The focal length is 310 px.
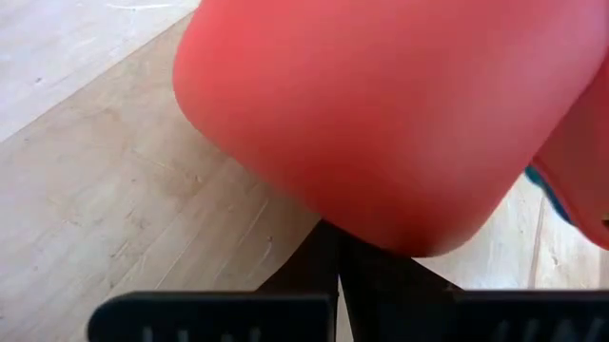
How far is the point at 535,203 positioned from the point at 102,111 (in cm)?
18.0

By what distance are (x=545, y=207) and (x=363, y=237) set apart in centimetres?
12.5

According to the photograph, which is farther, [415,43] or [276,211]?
[276,211]

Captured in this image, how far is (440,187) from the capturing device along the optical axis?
0.220 feet

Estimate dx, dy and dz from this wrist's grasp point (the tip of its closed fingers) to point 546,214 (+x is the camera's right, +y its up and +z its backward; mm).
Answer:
(106, 0, -37)

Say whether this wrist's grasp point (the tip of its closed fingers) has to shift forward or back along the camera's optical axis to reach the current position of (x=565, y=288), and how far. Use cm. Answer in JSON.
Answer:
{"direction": "forward", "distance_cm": 2.6}

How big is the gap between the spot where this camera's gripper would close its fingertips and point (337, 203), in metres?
0.039

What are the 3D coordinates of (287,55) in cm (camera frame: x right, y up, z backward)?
(-0.4, 2.5, -6.5)

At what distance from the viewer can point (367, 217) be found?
0.237 ft

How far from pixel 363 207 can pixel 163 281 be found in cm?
5.4

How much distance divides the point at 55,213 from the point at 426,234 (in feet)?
0.293

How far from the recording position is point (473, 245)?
12.4 cm

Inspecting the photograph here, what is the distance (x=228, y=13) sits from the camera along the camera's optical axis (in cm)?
6.7

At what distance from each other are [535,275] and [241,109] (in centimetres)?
14.0

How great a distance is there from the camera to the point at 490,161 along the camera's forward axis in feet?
0.218

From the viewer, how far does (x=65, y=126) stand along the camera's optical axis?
0.264ft

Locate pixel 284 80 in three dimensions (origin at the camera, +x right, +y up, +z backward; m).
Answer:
(-0.005, 0.020, -0.066)

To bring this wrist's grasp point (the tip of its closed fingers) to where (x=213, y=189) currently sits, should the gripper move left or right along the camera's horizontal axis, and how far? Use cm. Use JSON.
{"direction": "left", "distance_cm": 3.7}

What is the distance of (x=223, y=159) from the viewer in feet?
0.309

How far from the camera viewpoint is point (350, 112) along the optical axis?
65 mm

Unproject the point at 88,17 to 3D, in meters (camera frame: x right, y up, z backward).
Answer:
(-0.066, 0.047, -0.092)

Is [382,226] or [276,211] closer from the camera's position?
[382,226]

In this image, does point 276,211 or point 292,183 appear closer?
point 292,183

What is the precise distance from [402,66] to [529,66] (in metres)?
0.025

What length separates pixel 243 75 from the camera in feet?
0.223
